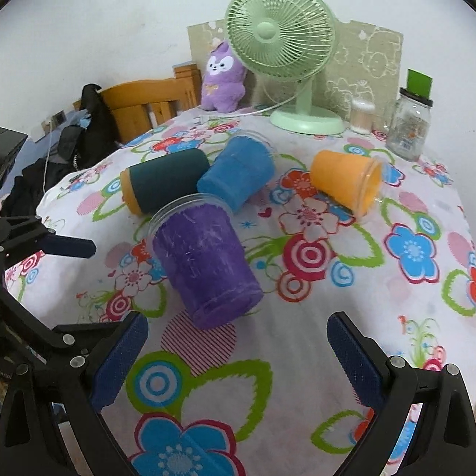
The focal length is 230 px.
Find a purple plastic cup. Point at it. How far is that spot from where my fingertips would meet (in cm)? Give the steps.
Where the fingertips would meet: at (239, 312), depth ≈ 12.9 cm
Purple plastic cup: at (193, 238), depth ≈ 14.0 cm
Ahead = object depth − fingertip depth = 14.0 − 12.9 = 1.1 cm
Right of the fingertips ≈ -2.9 cm
Down from the fingertips ≈ -4.4 cm
Distance = √(ahead² + right² + down²) = √(1.1² + (-2.9)² + (-4.4)²) = 5.4 cm
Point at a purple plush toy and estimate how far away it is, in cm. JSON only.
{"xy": [223, 90], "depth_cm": 46.8}
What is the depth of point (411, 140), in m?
0.289
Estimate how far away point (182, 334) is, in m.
0.168
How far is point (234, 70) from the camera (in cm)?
43.3
